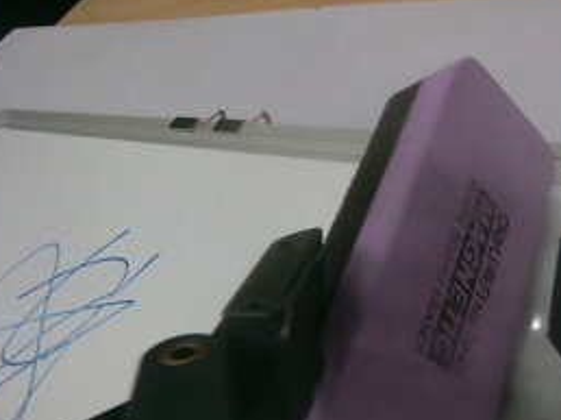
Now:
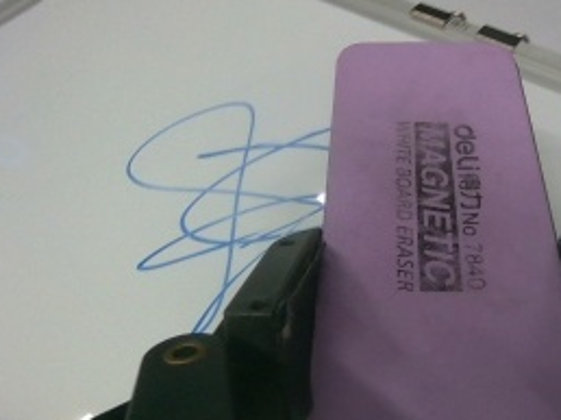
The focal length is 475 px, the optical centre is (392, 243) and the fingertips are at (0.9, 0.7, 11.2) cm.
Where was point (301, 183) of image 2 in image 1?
[88, 293]
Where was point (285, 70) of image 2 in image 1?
[83, 205]
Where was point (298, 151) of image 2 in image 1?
[89, 267]
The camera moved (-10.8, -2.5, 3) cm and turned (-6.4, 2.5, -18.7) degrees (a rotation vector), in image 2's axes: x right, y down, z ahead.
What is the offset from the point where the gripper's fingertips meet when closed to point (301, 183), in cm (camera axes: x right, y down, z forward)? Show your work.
In image 1: (88, 293)
Lens distortion: small
Without the rotation = (88, 293) rotated by (6.4, -2.5, 18.7) degrees = (65, 134)
Parallax in x = 65 - 301 = -236 px
Pixels from centre = 65 - 392 = -327 px
Depth = (focal length * move right - pixels from centre * move ahead) / parallax = (475 * (-10.8) - (-327) * 3) / (-236) = (-5130 - (-981)) / (-236) = -4149 / (-236) = 17.6 cm
Right of the camera = (x - centre x) * depth / focal length = (301 - 392) * 17.6 / 475 = -3.4 cm
Down from the camera = (y - centre y) * depth / focal length = (183 - 243) * 17.6 / 475 = -2.2 cm
From the fingertips = (right, down, depth) - fingertips = (-3.4, -2.2, 17.6) - (0.9, 0.7, 11.2) = (-4.3, -2.9, 6.4) cm
Would closing now pinch that exact spot? no
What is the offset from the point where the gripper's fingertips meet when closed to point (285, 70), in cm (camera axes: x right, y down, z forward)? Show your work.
In image 1: (83, 205)
Lens distortion: small
Without the rotation = (83, 205) rotated by (6.4, -2.5, 18.7) degrees = (83, 43)
Parallax in x = 83 - 285 = -202 px
Pixels from centre = 83 - 392 = -309 px
Depth = (focal length * move right - pixels from centre * move ahead) / parallax = (475 * (-10.8) - (-309) * 3) / (-202) = (-5130 - (-927)) / (-202) = -4203 / (-202) = 20.8 cm
Right of the camera = (x - centre x) * depth / focal length = (285 - 392) * 20.8 / 475 = -4.7 cm
Down from the camera = (y - centre y) * depth / focal length = (70 - 243) * 20.8 / 475 = -7.6 cm
From the fingertips = (right, down, depth) - fingertips = (-4.7, -7.6, 20.8) - (0.9, 0.7, 11.2) = (-5.6, -8.3, 9.6) cm
Would closing now pinch that exact spot? no
